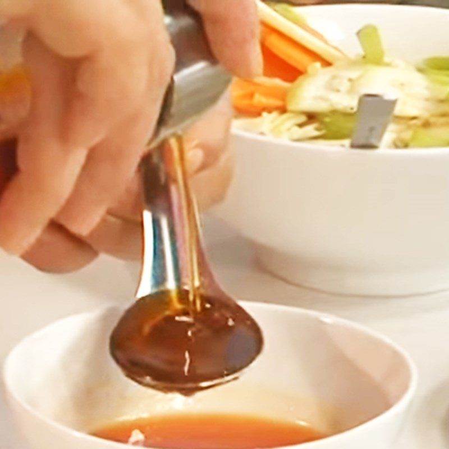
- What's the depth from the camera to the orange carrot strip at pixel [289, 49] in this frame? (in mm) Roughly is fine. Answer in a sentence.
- The orange carrot strip at pixel [289, 49] appears at a camera distance of 1083 millimeters.
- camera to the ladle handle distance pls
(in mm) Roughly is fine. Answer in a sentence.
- The ladle handle is at a depth of 881 millimeters.
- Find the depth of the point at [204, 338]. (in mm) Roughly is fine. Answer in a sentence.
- The range from the camera to the point at [204, 338] is 838 millimeters.
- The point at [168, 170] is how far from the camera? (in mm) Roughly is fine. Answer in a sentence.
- The point at [168, 170] appears at a camera distance of 879 millimeters.
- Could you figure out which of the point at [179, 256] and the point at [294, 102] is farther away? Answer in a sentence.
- Seen from the camera, of the point at [179, 256] and the point at [294, 102] the further one is the point at [294, 102].
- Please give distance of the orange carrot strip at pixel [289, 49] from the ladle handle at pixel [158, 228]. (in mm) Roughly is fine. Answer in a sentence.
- The ladle handle at pixel [158, 228] lies at a distance from the orange carrot strip at pixel [289, 49] of about 236 millimeters.
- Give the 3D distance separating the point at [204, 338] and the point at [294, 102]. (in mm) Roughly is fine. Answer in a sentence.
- The vector from the point at [204, 338] to the point at [294, 102] has a length of 224 millimeters.
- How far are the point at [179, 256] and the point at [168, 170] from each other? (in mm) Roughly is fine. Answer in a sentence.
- A string stretched from the point at [179, 256] to the point at [168, 170] would measure 41 millimeters.
